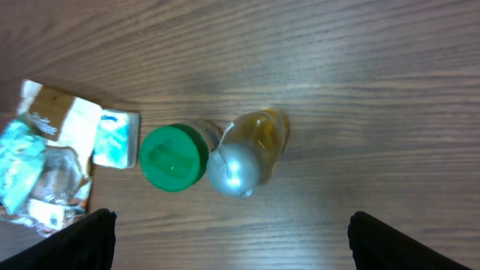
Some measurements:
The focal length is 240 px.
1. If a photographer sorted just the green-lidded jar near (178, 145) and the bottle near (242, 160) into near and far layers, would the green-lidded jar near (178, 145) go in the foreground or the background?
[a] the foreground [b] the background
[b]
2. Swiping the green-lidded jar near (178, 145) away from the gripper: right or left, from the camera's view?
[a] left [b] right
[a]
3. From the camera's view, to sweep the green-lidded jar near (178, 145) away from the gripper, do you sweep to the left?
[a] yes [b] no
[a]
